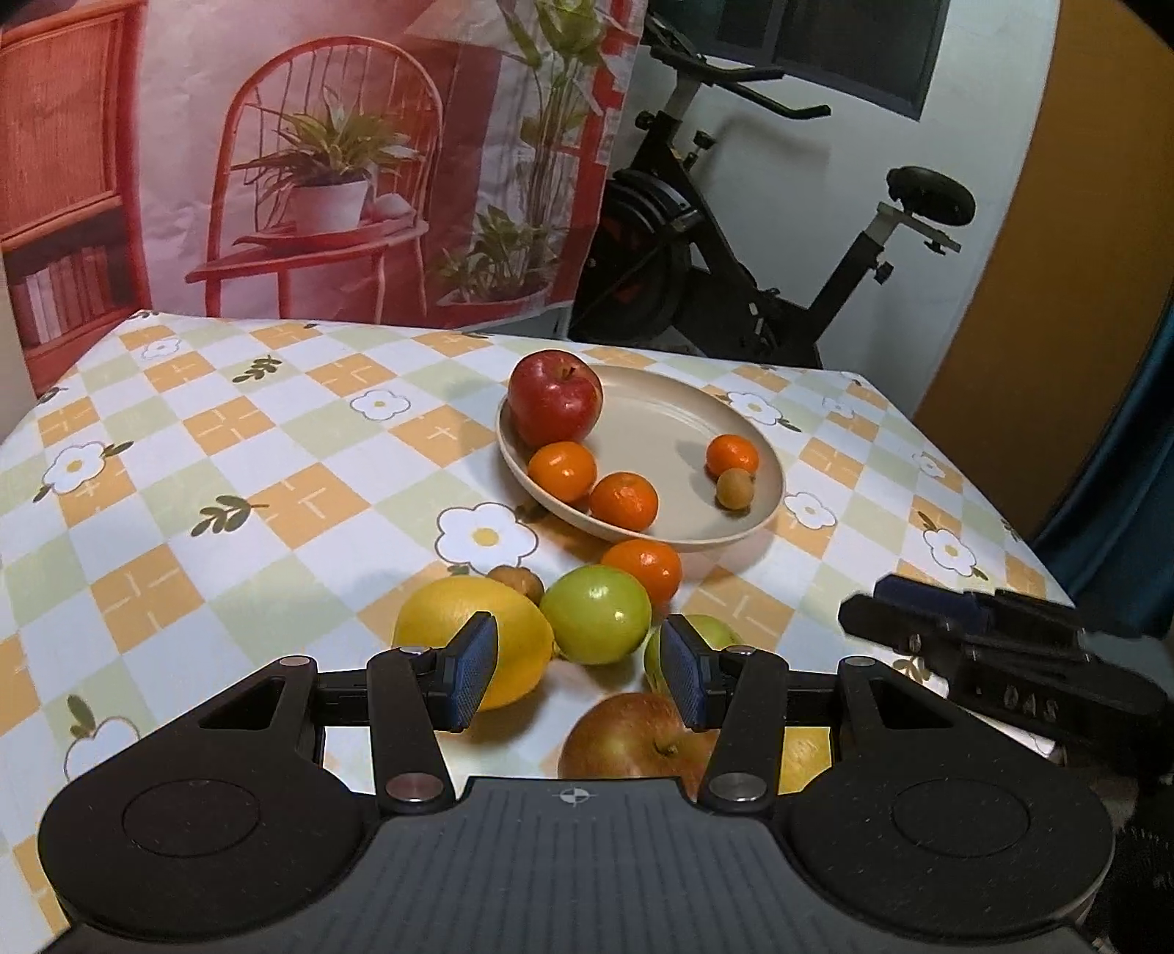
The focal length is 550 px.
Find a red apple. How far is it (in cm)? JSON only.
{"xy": [556, 392], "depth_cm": 32.7}
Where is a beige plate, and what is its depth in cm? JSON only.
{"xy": [658, 425], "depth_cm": 41.2}
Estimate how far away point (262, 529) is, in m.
0.268
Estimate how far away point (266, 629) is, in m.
0.224
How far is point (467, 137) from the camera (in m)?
0.848
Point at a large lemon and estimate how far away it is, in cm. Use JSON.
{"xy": [434, 614], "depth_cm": 19.5}
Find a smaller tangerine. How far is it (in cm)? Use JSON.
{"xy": [560, 468], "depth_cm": 30.7}
